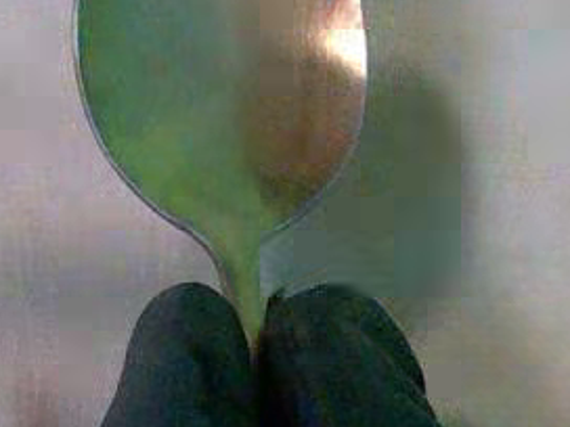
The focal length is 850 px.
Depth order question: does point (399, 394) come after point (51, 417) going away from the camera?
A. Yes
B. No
B. No
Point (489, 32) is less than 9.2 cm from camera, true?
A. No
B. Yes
A. No
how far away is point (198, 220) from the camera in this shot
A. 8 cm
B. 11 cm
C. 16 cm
B. 11 cm
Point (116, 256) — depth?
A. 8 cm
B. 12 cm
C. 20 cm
B. 12 cm
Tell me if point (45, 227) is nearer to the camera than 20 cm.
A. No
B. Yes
B. Yes
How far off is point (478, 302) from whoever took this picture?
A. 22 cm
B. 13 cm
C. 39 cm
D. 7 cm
B. 13 cm
